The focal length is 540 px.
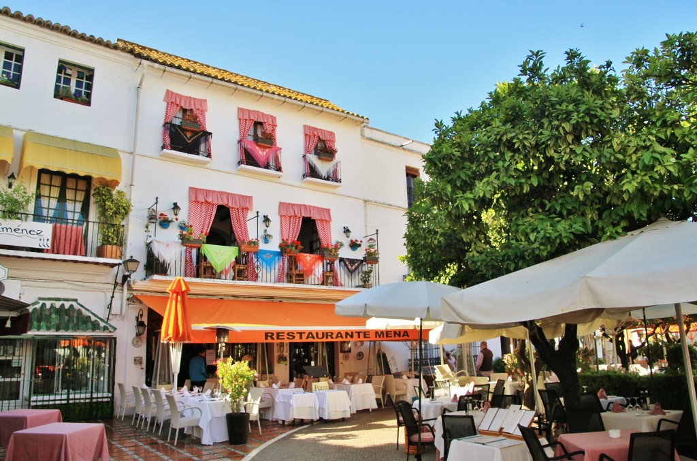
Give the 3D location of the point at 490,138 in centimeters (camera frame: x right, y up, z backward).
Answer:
(200, 129, -755)

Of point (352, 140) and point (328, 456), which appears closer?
point (328, 456)

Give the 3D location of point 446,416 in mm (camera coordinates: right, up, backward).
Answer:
(1226, -2316, -6688)

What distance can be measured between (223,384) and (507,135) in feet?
21.1

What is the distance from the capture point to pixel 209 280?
1466cm

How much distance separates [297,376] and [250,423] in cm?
443

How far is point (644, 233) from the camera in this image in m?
5.45

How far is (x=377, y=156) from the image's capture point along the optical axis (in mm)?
20703

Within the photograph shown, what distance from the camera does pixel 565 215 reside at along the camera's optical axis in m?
7.04

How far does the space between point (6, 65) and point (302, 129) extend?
28.5 ft

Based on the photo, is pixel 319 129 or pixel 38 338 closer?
pixel 38 338

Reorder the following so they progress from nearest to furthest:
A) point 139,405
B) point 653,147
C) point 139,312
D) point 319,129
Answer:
point 653,147 < point 139,405 < point 139,312 < point 319,129

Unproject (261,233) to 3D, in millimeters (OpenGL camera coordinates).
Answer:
(-2746, -85, -16844)

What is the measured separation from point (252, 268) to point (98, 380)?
509cm

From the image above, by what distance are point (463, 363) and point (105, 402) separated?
13175mm

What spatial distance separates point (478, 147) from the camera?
7777 mm

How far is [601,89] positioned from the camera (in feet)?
24.3

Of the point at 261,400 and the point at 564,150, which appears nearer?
the point at 564,150

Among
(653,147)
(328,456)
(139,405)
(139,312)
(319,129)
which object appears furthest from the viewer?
(319,129)

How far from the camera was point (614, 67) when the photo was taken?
7.52 meters

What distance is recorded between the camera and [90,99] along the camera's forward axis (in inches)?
575

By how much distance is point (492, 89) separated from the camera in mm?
8656

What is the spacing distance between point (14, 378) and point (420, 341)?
31.0ft
